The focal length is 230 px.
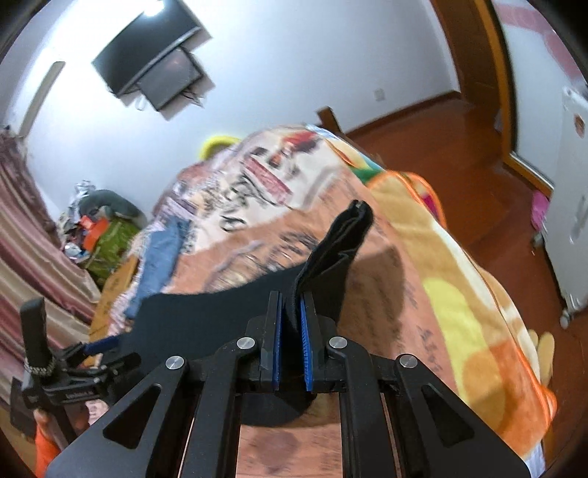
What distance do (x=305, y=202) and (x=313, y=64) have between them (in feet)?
4.464

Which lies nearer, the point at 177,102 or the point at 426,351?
the point at 426,351

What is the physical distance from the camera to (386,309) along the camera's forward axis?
0.229 m

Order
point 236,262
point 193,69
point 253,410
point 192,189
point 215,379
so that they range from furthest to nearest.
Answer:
point 193,69
point 192,189
point 236,262
point 253,410
point 215,379

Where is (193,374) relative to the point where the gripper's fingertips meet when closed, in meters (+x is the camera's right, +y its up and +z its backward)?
(-0.033, -0.008, 0.065)

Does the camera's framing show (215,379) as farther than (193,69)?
No

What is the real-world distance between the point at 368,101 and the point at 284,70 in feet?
2.167

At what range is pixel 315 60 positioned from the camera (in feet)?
3.756

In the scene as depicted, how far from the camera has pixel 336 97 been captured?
1.350m

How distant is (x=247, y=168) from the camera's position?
61.6 centimetres

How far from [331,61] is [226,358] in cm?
171.3

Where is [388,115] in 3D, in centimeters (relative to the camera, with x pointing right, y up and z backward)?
(79.7, 101.2, -145.5)

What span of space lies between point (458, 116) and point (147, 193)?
2504mm

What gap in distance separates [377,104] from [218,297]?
1.778 m

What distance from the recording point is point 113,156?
128.0 centimetres

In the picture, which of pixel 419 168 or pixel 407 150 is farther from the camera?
pixel 407 150

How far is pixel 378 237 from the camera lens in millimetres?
285

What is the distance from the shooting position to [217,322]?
27.8 centimetres

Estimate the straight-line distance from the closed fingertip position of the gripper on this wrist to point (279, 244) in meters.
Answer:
0.239

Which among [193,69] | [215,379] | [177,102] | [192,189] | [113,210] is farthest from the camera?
[113,210]

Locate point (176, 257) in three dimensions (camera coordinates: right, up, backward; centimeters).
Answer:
(-27.9, -3.5, -52.8)

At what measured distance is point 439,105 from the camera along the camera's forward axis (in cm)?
132.7

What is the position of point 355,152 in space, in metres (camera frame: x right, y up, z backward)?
(0.136, 0.181, -0.411)

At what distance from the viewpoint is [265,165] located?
0.561 m

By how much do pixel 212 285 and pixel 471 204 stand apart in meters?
1.042

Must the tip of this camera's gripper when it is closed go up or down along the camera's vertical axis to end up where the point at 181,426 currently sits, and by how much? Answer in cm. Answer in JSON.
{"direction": "down", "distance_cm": 2.0}

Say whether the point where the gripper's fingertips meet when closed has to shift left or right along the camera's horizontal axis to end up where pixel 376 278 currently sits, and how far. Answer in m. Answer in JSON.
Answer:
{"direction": "right", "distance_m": 0.108}
